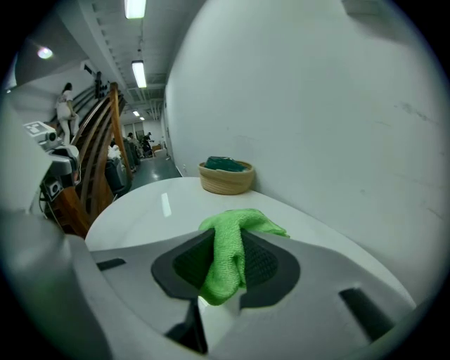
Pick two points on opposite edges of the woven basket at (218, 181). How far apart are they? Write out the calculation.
Physical size ≈ 20.2 cm
Edges: (200, 179), (253, 177)
Apparent size = √((253 − 200)² + (179 − 177)²) = 53 px
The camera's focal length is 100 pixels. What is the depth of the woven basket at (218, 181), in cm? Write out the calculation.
Distance from the camera = focal length × physical size ÷ apparent size = 100 × 20.2 ÷ 53 = 38.1 cm
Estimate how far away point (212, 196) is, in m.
0.369
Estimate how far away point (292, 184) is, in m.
0.289
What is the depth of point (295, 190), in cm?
28.3
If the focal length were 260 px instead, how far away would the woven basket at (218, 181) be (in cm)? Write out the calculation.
Distance from the camera = focal length × physical size ÷ apparent size = 260 × 20.2 ÷ 53 = 99.1 cm
